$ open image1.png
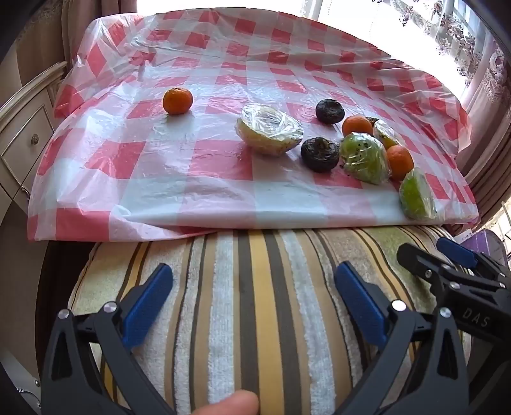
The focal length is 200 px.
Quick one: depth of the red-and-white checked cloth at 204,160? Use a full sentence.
The distance between the lens and the red-and-white checked cloth at 204,160 is 17.0cm.

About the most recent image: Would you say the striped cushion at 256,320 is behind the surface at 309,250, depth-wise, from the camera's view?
No

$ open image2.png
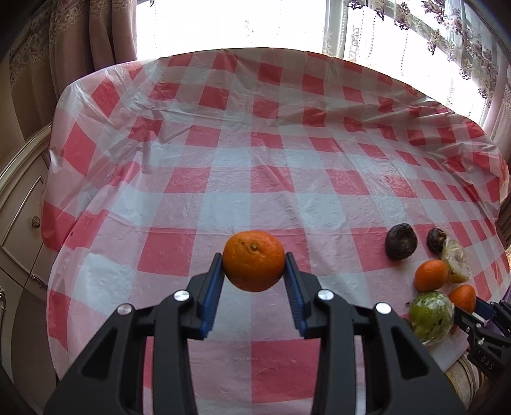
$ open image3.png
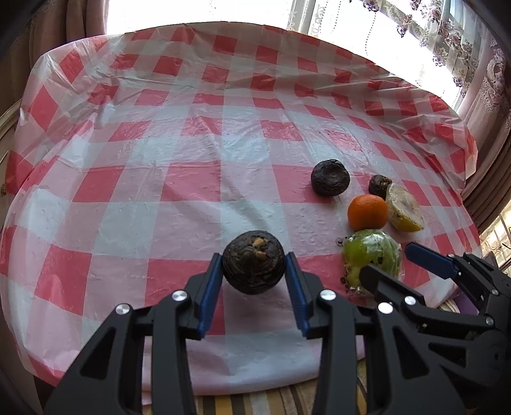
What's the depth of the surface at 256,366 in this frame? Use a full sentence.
The camera is separated from the surface at 256,366 by 9.5cm.

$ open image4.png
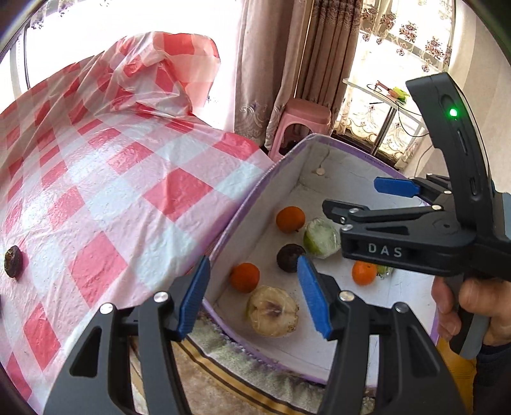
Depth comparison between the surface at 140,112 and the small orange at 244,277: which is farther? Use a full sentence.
In terms of distance to the camera, between the surface at 140,112 and the small orange at 244,277 the larger belongs to the surface at 140,112.

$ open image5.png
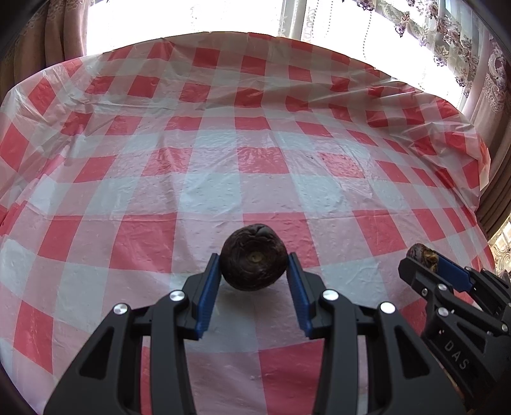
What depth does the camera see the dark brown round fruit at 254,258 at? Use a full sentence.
The camera sees the dark brown round fruit at 254,258 at a depth of 10.8cm.

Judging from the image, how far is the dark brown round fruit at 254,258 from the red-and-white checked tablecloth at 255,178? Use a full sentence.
The distance from the dark brown round fruit at 254,258 to the red-and-white checked tablecloth at 255,178 is 11.2cm.

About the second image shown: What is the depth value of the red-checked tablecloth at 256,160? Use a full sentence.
The camera is separated from the red-checked tablecloth at 256,160 by 28.6cm.

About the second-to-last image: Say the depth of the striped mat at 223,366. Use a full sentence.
The depth of the striped mat at 223,366 is 10.9cm.

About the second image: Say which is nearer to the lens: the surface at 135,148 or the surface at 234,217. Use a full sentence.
Of the surface at 135,148 and the surface at 234,217, the one in front from the camera's view is the surface at 234,217.

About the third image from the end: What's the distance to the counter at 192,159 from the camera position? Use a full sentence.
The camera sees the counter at 192,159 at a depth of 20.2cm.

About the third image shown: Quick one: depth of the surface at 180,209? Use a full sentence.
The surface at 180,209 appears at a camera distance of 16.1cm.

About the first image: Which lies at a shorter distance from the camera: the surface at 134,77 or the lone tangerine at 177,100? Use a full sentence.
Between the surface at 134,77 and the lone tangerine at 177,100, the lens is nearest to the lone tangerine at 177,100.

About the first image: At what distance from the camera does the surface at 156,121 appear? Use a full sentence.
The distance from the camera to the surface at 156,121 is 20.1cm.

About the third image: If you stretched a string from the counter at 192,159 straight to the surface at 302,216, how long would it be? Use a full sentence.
The Euclidean distance from the counter at 192,159 to the surface at 302,216 measures 13.0cm.

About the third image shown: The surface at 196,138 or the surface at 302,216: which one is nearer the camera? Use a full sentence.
The nearer to the camera, of the surface at 196,138 and the surface at 302,216, is the surface at 302,216.

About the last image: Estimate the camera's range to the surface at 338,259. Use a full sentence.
The depth of the surface at 338,259 is 14.7cm.

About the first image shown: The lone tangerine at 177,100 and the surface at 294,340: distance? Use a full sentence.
The 3D distance between the lone tangerine at 177,100 and the surface at 294,340 comes to 24.9cm.

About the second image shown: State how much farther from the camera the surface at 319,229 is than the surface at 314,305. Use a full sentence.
Relative to the surface at 314,305, the surface at 319,229 is further back by 13.2cm.

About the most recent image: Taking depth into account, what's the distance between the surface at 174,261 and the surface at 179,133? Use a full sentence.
The distance separating the surface at 174,261 and the surface at 179,133 is roughly 20.1cm.

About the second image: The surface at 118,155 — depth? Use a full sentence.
From where the picture was taken, the surface at 118,155 is about 25.6cm away.

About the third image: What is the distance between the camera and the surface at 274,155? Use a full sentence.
The depth at the surface at 274,155 is 22.6cm.

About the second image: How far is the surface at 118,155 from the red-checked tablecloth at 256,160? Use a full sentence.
The surface at 118,155 and the red-checked tablecloth at 256,160 sit about 22.6cm from each other.

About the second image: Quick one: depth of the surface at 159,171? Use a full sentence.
The depth of the surface at 159,171 is 26.2cm.

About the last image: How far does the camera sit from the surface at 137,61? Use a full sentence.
The distance between the lens and the surface at 137,61 is 27.9cm.

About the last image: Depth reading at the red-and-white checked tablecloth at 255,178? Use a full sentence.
The distance between the lens and the red-and-white checked tablecloth at 255,178 is 20.3cm.

